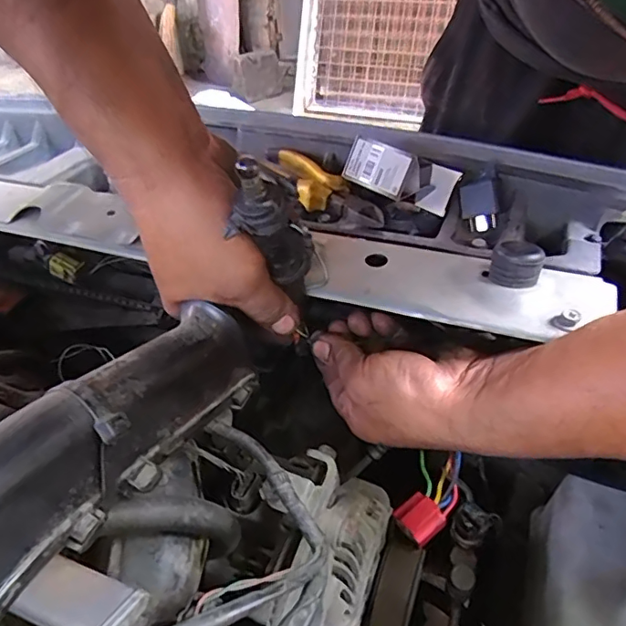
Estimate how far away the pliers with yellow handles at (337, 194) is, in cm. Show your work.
Endpoints: (277, 153), (380, 228)
True span ≈ 10.7 cm
Apparent span = √((380 - 277)² + (228 - 153)²) = 127 px
Focal length ≈ 520 px
Depth = focal length × true span / apparent span = 520 × 10.7 / 127 = 43.8 cm
